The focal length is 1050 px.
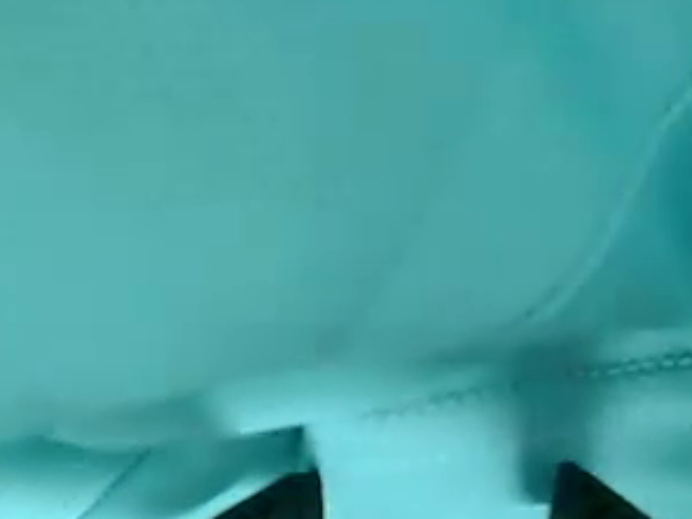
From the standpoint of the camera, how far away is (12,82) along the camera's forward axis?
10.5 cm

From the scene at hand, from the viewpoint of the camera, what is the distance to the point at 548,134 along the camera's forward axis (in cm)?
11.3

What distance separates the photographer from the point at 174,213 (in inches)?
4.37

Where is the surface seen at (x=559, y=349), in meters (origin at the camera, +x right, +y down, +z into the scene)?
(0.024, 0.010, 0.118)

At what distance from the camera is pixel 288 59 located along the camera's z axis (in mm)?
107

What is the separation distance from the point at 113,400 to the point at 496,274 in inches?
1.78

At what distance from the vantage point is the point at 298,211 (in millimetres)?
112

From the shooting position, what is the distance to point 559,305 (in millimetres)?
115

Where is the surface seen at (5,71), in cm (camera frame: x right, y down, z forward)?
(-3.3, -1.8, 10.5)

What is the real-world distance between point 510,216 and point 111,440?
5.2cm

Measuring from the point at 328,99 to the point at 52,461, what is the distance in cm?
5.2

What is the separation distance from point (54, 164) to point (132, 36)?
15 millimetres

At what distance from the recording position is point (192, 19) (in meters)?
0.104

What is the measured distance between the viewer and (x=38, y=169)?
0.355 feet

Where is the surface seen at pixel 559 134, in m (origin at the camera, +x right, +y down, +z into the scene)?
(0.023, -0.013, 0.113)

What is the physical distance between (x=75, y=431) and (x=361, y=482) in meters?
0.033

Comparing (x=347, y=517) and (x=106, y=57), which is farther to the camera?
(x=347, y=517)

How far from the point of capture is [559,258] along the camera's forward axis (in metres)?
0.116

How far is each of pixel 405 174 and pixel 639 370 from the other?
0.036 metres
